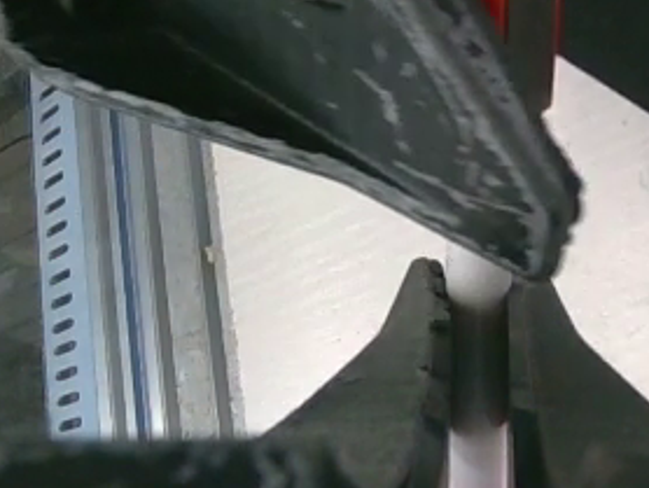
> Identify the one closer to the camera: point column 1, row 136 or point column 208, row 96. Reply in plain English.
That would be point column 208, row 96.
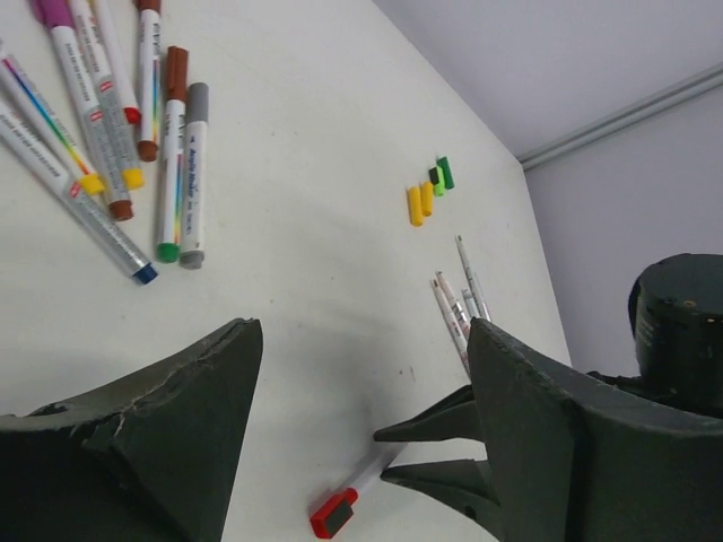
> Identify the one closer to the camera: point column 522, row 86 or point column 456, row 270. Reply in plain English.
That would be point column 456, row 270.
